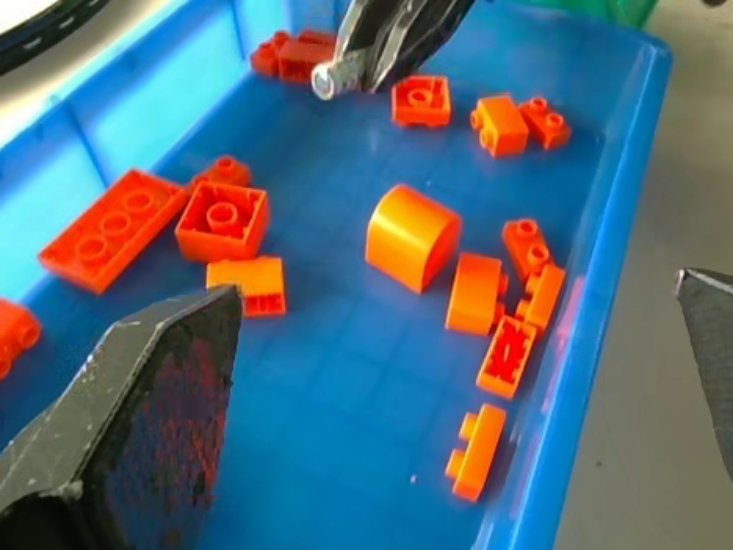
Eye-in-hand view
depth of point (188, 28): 304 mm.
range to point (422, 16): 252 mm.
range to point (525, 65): 323 mm.
